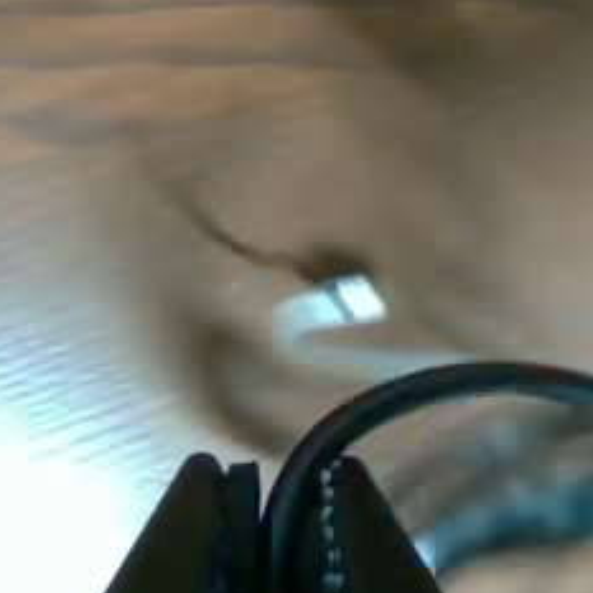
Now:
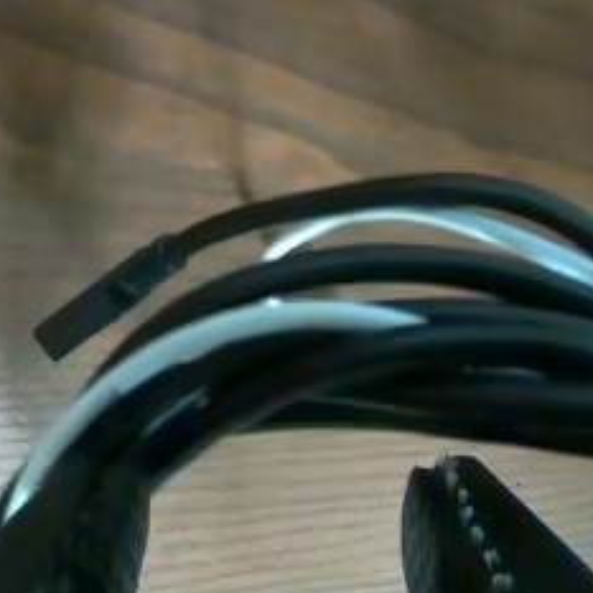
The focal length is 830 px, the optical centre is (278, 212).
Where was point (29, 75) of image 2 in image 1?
[320, 24]
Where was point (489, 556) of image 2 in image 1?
on the gripper
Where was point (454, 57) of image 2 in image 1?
out of view
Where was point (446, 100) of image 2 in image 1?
out of view
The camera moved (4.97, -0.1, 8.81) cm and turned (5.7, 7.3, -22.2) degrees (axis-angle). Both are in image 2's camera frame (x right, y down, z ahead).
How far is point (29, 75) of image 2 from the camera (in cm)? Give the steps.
Same point in image 1: (320, 24)
Lens distortion: small
Without the rotation = (320, 24) rotated by (-5.7, -7.3, 22.2) degrees = (268, 117)
Shift in x = 268 − 29 = 239 px
Pixels from centre = 268 − 278 = -10 px
Depth = (focal length × move right − pixels from centre × move ahead) / shift = (830 × 4.97 − (-10) × 8.81) / 239 = (4125.1 − (-88.1)) / 239 = 4213.2 / 239 = 17.6 cm
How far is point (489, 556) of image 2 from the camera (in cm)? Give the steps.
Same point in image 1: it moves with the camera, so can't triangulate
Depth ≈ 7.6 cm
